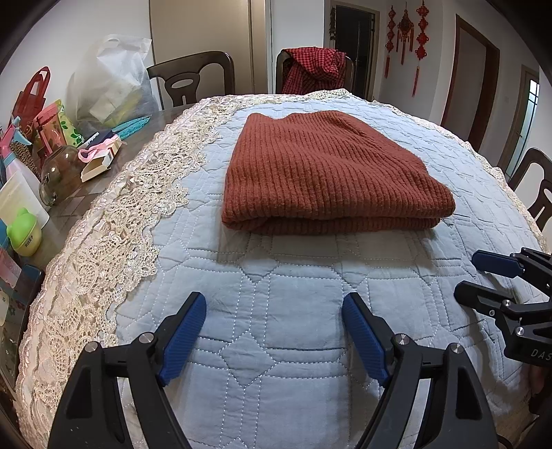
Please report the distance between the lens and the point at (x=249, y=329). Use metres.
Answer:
0.108
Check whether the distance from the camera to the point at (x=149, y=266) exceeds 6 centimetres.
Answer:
yes
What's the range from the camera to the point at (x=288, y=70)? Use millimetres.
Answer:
825
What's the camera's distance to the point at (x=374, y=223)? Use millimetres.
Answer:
148
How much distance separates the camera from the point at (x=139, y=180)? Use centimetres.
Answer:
21.9
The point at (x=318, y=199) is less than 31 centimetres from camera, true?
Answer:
yes
